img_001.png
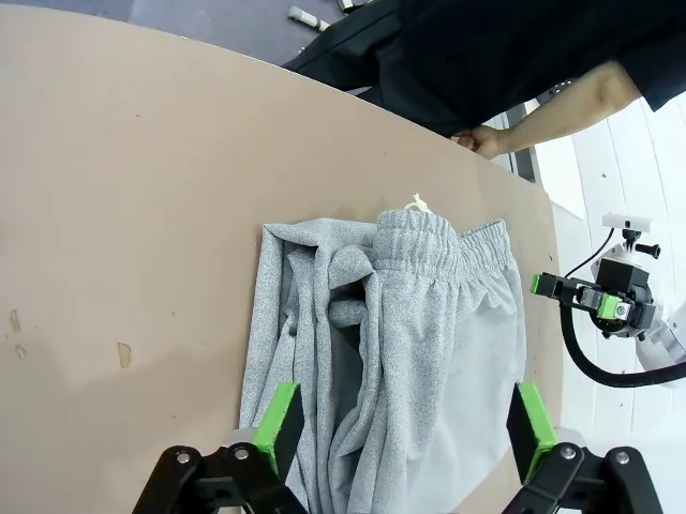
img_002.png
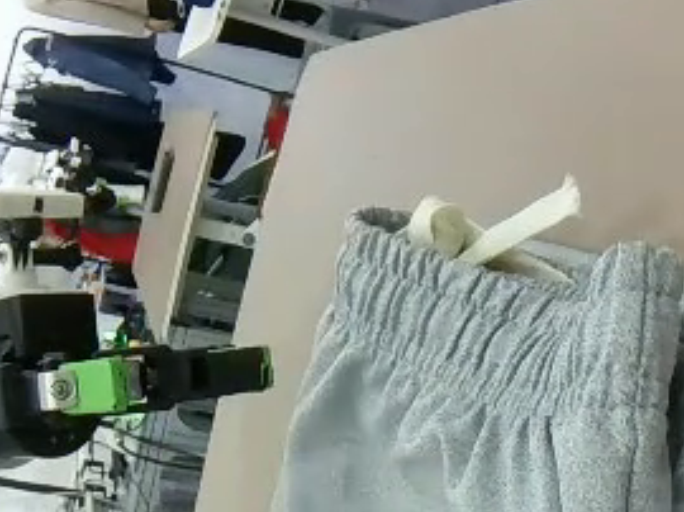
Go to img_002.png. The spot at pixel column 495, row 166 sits 40.4 centimeters from the camera.
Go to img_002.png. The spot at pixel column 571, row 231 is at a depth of 32.8 centimeters.
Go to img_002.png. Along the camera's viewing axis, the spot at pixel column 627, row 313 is 18.5 centimeters out.
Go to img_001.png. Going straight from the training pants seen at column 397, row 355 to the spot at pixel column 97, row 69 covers 23.2 centimeters.
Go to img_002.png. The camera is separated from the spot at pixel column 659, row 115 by 29.2 centimeters.
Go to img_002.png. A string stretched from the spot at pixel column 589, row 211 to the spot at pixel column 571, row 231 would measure 1.3 centimeters.
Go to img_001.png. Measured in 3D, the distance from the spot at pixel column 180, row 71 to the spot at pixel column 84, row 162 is 8.5 centimeters.
